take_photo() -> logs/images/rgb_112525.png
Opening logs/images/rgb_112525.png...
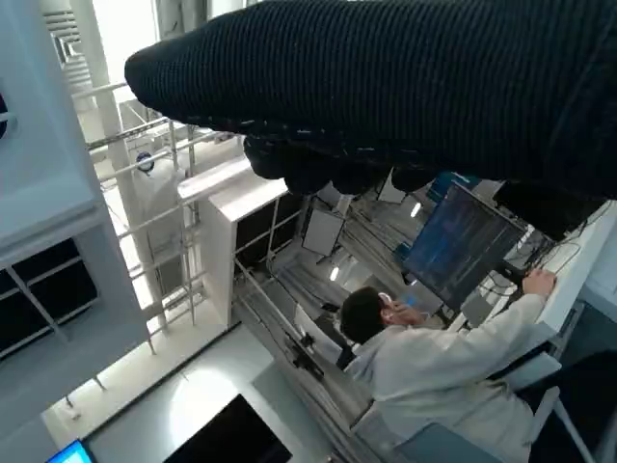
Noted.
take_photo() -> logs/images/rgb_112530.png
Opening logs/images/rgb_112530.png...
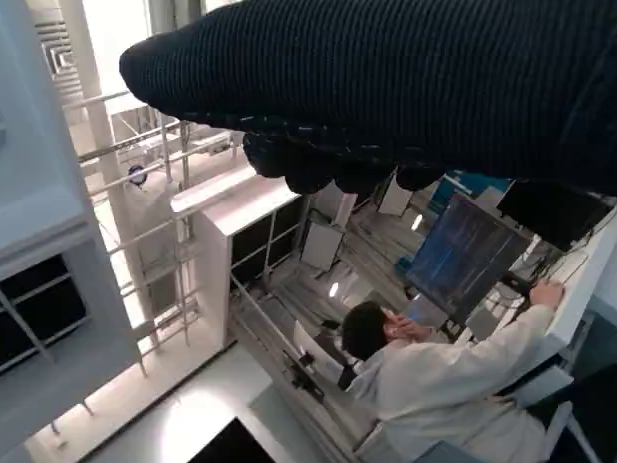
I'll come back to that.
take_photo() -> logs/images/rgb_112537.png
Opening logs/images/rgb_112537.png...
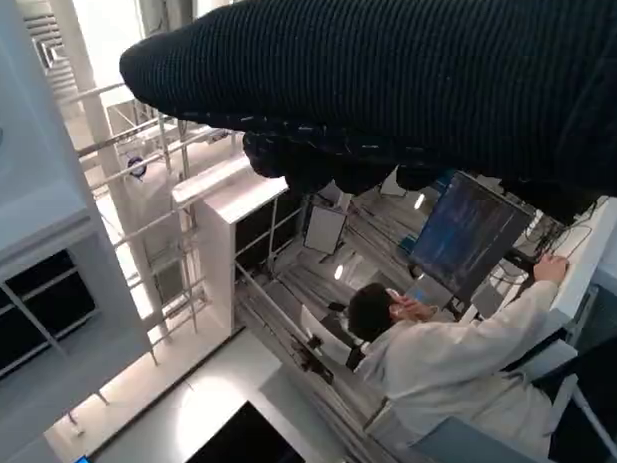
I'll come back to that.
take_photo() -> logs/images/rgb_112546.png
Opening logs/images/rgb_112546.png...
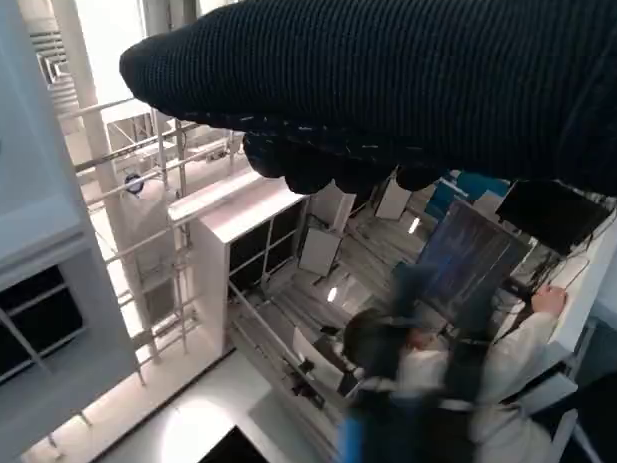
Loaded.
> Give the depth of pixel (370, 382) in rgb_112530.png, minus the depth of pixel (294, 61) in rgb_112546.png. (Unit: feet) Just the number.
3.8
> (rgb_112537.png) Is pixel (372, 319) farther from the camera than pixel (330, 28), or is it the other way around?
pixel (372, 319)
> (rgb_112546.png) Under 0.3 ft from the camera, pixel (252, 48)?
Yep.
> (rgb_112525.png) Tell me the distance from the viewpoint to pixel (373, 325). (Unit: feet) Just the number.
4.2
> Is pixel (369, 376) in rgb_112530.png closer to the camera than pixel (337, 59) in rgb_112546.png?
Nope.
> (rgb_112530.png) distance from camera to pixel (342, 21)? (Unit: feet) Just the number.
0.2
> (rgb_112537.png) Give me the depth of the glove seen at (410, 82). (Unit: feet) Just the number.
0.2
